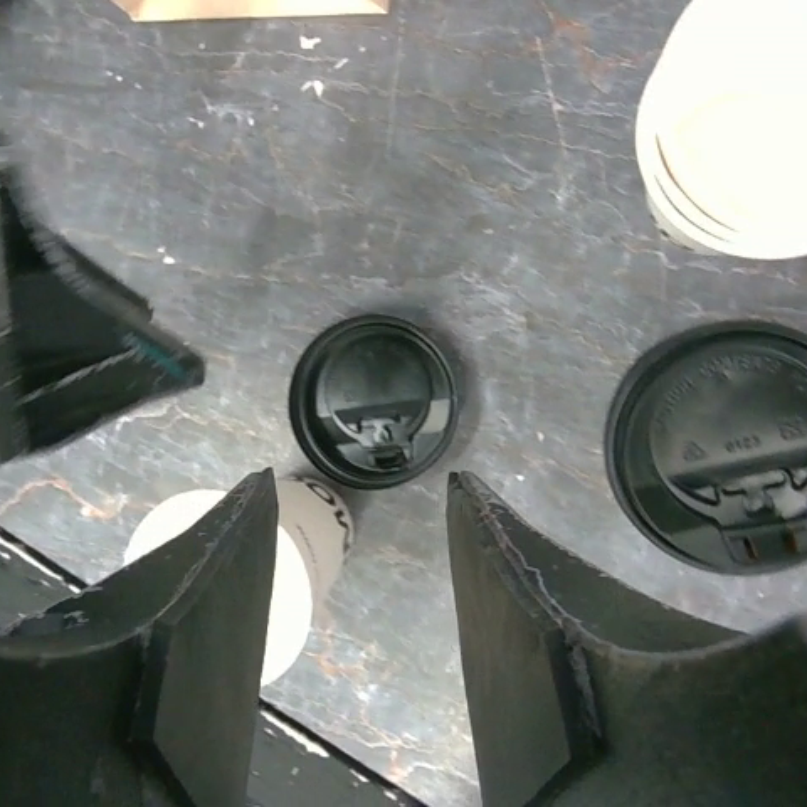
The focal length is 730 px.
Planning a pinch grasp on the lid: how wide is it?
93 mm
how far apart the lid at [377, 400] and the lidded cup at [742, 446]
196 mm
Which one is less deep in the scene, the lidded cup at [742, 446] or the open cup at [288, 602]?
the lidded cup
